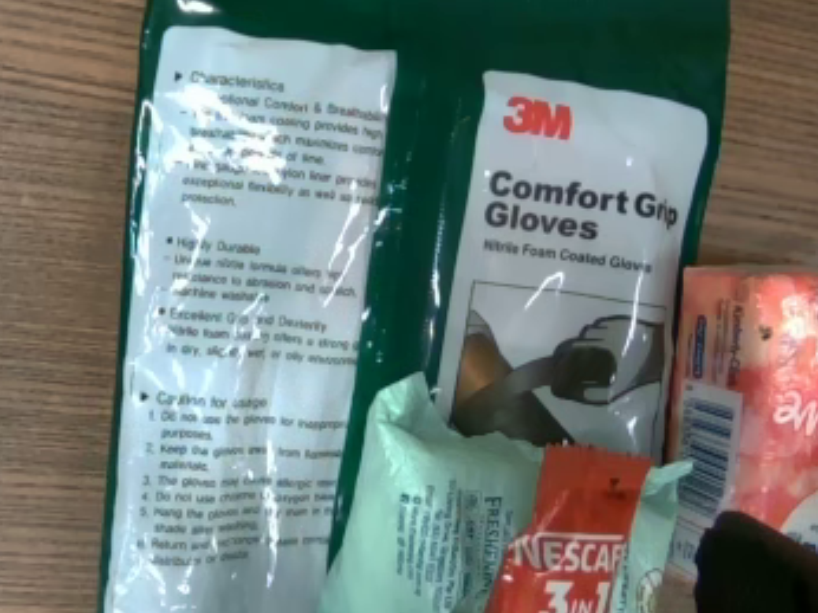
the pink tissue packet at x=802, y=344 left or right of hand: right
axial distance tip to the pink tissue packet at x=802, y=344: 7 centimetres
